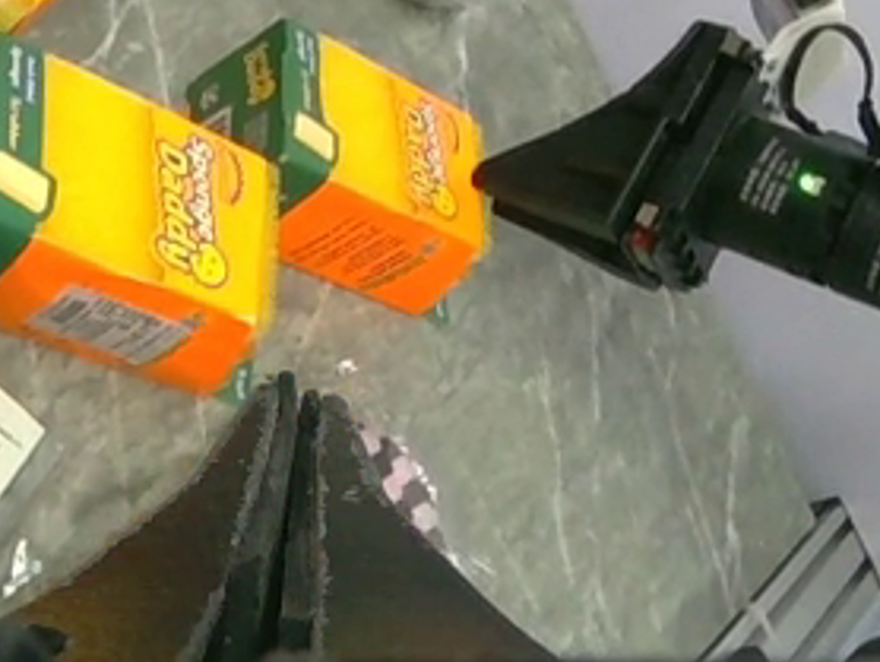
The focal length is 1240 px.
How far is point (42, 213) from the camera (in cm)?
38.9
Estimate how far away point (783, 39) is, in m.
0.53
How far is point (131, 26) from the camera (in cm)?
54.5
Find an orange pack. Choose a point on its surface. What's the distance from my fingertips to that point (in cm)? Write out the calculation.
Where the fingertips would meet: at (303, 418), depth ~ 14.9 cm
Orange pack: at (64, 213), depth ~ 39.7 cm
Forward = object depth - fingertip depth = 39.7 - 14.9 = 24.8 cm
Right of the fingertips ~ -8.6 cm
Down from the fingertips ~ -3.6 cm
Straight-line distance = sqrt(forward**2 + right**2 + down**2) = sqrt(24.8**2 + (-8.6)**2 + (-3.6)**2) = 26.5 cm
